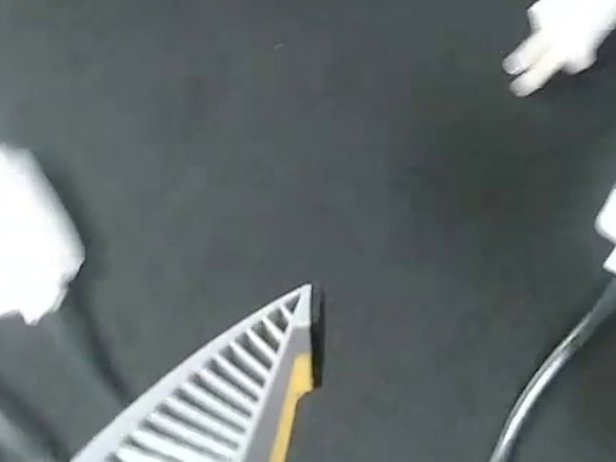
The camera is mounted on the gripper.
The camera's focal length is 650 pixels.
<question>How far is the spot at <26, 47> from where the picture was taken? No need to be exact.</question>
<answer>Roughly 10 in.</answer>
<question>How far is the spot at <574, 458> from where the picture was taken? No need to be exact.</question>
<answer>Roughly 7 in.</answer>
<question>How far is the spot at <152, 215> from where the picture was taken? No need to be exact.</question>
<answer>Roughly 9 in.</answer>
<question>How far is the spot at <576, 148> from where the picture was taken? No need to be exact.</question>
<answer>Roughly 7 in.</answer>
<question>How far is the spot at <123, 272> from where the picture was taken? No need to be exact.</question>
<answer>Roughly 9 in.</answer>
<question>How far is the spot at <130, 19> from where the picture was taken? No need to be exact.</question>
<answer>Roughly 9 in.</answer>
